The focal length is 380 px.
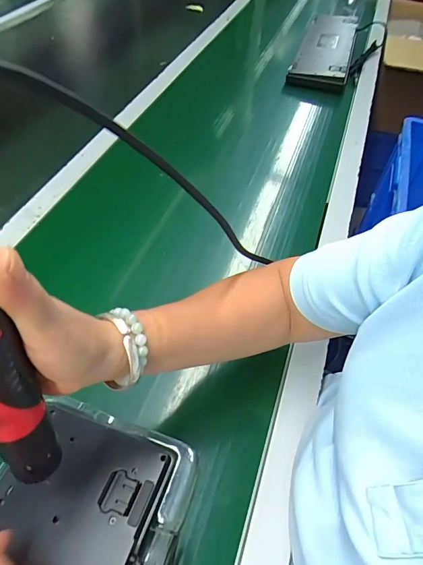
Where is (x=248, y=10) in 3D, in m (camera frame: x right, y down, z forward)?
(0.134, -0.995, 1.405)

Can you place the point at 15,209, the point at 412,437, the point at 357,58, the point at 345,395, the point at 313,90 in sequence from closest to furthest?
the point at 412,437, the point at 345,395, the point at 15,209, the point at 313,90, the point at 357,58

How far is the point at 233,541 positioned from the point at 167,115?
3.171ft

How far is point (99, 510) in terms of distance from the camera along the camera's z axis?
12.39 inches

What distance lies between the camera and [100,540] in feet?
0.99

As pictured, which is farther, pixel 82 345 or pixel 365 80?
pixel 365 80

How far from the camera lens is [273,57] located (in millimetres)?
1927

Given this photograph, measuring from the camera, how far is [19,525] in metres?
0.31

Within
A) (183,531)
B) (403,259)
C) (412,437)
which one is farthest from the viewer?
(183,531)

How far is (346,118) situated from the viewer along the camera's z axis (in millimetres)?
862

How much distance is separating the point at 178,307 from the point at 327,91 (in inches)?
31.63

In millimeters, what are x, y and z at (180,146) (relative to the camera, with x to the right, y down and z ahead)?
(-98, -424, 1200)

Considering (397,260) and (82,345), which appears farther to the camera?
(397,260)

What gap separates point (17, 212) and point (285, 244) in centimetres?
41.6

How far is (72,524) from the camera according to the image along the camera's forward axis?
1.014ft

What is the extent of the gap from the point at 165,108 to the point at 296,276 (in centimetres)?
80.1

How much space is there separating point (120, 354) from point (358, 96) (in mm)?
909

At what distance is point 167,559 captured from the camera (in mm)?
329

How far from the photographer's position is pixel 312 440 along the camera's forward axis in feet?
1.14

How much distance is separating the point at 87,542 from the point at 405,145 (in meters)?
0.88

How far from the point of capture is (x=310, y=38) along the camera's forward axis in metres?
1.05

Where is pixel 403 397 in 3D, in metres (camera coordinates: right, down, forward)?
(0.128, 0.077, 0.256)
